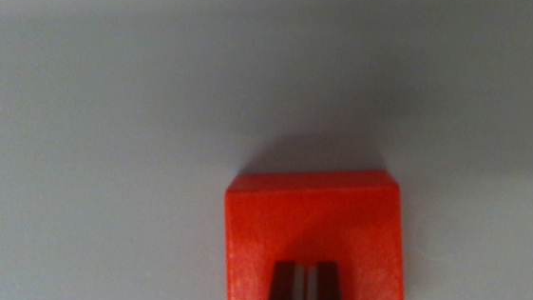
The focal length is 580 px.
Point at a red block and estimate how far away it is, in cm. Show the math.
Location: (302, 217)
Endpoints: (226, 242), (400, 237)
Span in the image = sqrt((400 - 226)**2 + (242 - 237)**2) = 174 px
Actual span ~ 4.4 cm
Distance from the camera = focal length * actual span / span in the image = 580 * 4.4 / 174 = 14.7 cm
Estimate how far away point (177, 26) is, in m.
0.163
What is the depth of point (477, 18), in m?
0.165
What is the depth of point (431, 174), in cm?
16.6
